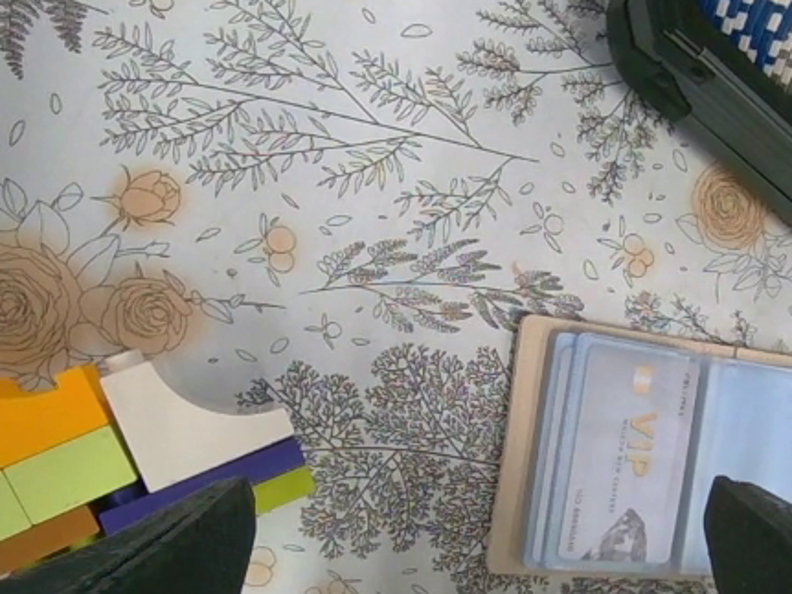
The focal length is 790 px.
| fingers to the silver VIP card at (631, 423) forward along the tool axis | 0.123 m. |
| gripper lateral delta to the silver VIP card at (631, 423) | Right 0.058 m. |
